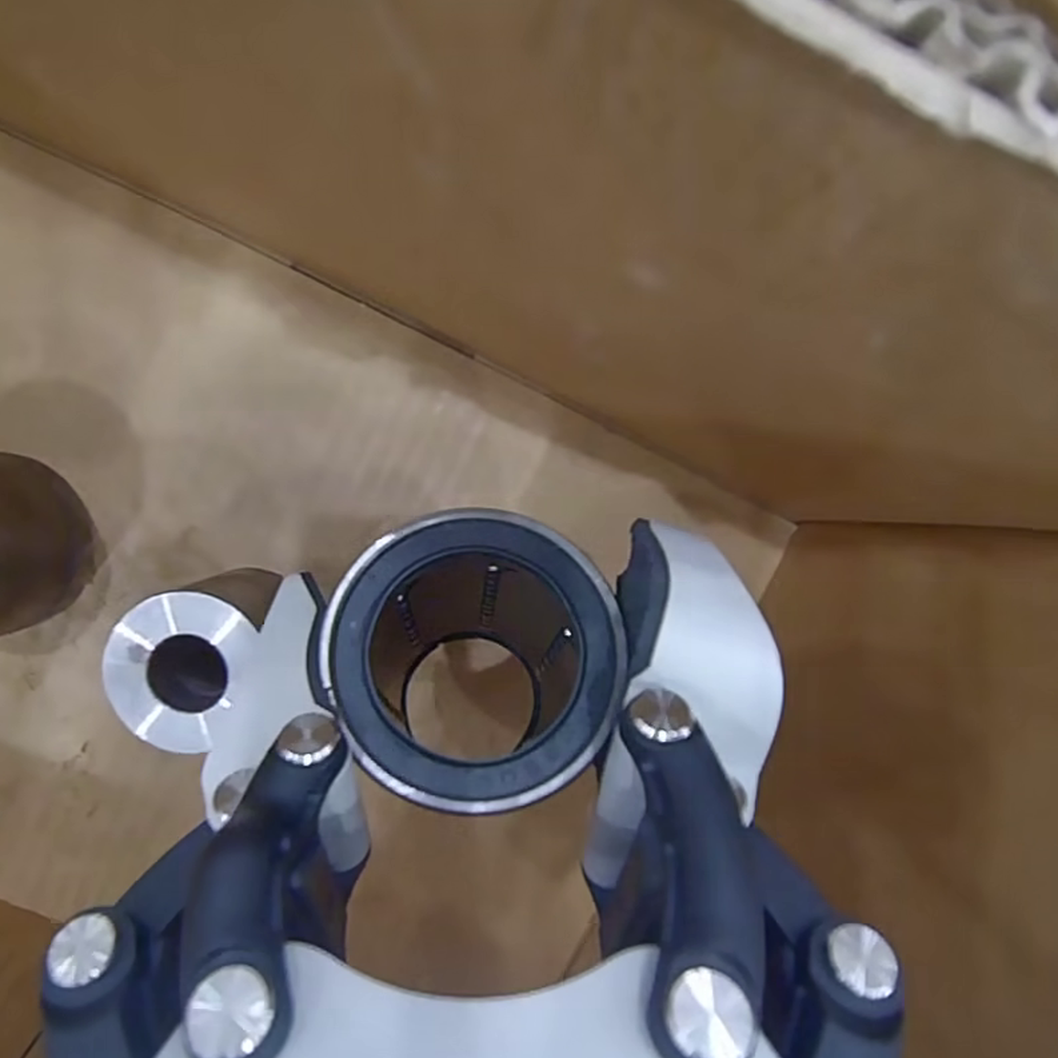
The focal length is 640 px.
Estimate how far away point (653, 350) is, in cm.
12.0
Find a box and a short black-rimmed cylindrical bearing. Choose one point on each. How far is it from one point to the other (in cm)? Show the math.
Box: pixel (466, 168), depth ~ 8.7 cm
Short black-rimmed cylindrical bearing: pixel (466, 769), depth ~ 9.8 cm
Gap across the image ~ 8.7 cm
Depth gap = 9.8 - 8.7 = 1.1 cm
Total distance = sqrt(gap across the image**2 + depth gap**2) = sqrt(8.7**2 + 1.1**2) = 8.8 cm
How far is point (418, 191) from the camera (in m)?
0.100
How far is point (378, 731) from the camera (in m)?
0.096
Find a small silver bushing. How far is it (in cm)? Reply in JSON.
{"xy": [183, 673], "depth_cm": 14.6}
